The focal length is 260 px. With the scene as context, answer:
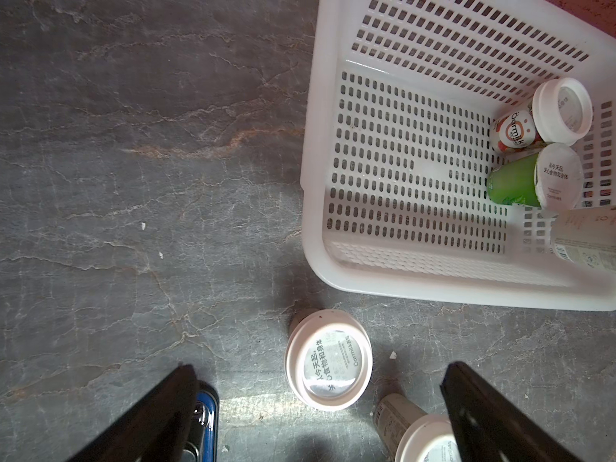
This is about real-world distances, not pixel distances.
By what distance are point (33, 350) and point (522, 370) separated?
53.8 cm

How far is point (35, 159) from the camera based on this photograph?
0.751ft

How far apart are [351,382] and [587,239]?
236mm

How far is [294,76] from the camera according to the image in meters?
0.284

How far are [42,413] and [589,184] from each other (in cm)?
57.3

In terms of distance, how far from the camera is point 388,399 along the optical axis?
285 mm

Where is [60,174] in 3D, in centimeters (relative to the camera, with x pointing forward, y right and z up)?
(23.2, -21.1, 4.6)

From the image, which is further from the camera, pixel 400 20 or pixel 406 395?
pixel 406 395

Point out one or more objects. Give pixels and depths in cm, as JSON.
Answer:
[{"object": "basket", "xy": [424, 173], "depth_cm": 30.9}]

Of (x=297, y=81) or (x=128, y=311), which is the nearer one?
(x=128, y=311)

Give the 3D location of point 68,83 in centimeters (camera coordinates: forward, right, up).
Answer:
(23.7, -20.8, 12.1)

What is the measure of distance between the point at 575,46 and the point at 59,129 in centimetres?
50.5

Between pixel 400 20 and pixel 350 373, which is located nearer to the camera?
pixel 350 373

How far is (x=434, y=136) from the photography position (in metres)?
0.314

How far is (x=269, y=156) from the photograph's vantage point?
0.898 ft

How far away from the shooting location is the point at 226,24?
270 mm

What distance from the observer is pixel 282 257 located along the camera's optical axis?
27.3 cm

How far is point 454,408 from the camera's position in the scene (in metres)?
0.088
